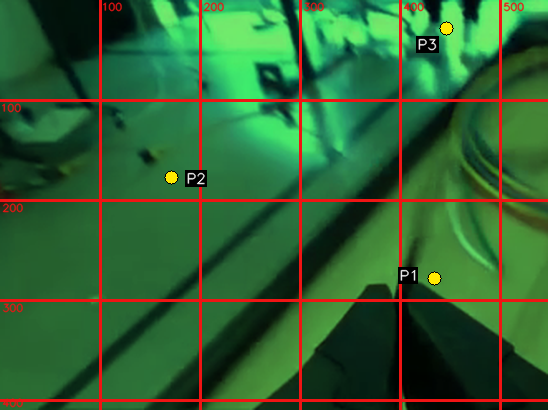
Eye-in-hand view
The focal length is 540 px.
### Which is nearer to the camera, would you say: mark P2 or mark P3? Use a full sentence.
For mark P2 versus mark P3, closer to the camera is mark P2.

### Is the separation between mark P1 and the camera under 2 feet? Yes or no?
yes

